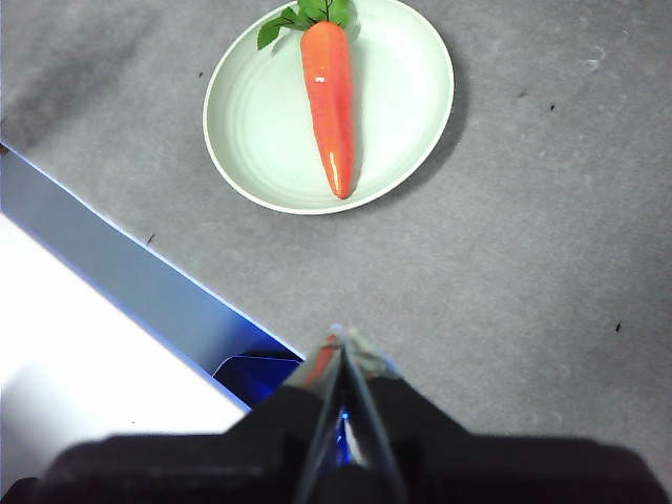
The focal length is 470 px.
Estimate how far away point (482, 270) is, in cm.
32.8
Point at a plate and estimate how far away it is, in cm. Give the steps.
Position in the image: (257, 126)
Opposite edges: (204, 107), (449, 107)
Size in pixels = 449 - 204 = 245 px
Real size ≈ 19.7 cm
Distance = focal length * real size / size in pixels = 470 * 19.7 / 245 = 37.8 cm
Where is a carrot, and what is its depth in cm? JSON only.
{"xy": [320, 18], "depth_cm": 39.3}
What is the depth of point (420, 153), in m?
0.343
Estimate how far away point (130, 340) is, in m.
0.359
